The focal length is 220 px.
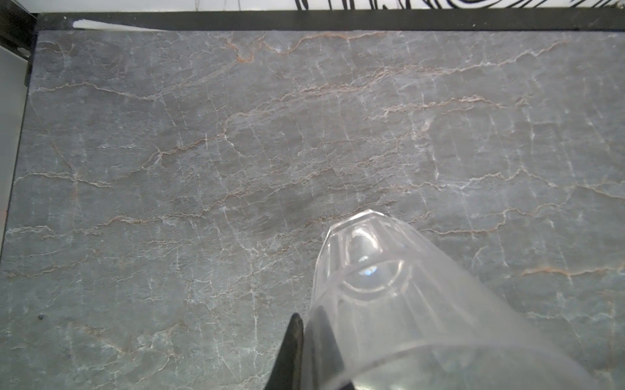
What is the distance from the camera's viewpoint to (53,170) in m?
0.175

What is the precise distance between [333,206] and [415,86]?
0.111m

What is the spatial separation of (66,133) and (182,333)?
178 mm

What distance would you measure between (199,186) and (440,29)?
0.237m

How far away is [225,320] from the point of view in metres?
0.158

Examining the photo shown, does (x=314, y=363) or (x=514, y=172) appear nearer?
(x=314, y=363)

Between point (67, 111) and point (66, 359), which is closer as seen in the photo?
point (66, 359)

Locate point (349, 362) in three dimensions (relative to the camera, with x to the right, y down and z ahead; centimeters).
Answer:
(2.5, 9.7, 13.8)

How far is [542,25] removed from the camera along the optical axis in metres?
0.183

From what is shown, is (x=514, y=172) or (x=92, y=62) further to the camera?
(x=92, y=62)

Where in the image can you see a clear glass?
(389, 286)

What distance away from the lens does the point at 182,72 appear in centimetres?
18.1

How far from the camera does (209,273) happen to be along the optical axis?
162 mm

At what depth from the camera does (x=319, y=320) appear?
0.498ft

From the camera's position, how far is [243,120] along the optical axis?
175mm

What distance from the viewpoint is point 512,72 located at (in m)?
0.172

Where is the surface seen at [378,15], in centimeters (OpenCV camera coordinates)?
(6.1, -15.5, 19.8)

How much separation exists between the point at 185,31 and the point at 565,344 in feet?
1.188
